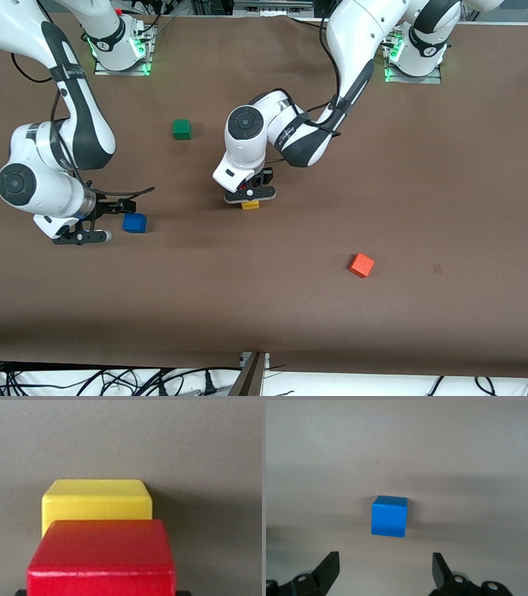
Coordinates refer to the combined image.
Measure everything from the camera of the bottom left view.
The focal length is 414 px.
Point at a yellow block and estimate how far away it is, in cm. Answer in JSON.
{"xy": [95, 506], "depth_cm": 18.5}
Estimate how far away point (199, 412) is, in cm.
23.1
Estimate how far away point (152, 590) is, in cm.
13.7
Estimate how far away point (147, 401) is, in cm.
22.9
